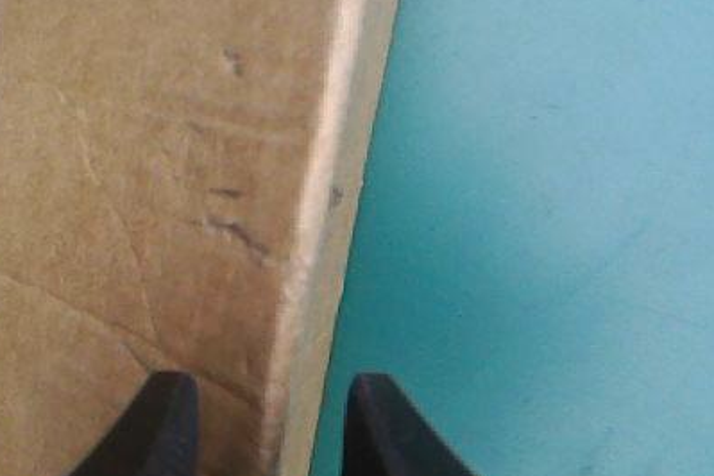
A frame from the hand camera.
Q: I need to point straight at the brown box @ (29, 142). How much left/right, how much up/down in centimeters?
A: Left: 4.7 cm, then up: 2.3 cm
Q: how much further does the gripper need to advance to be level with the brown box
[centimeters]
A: 6.5 cm
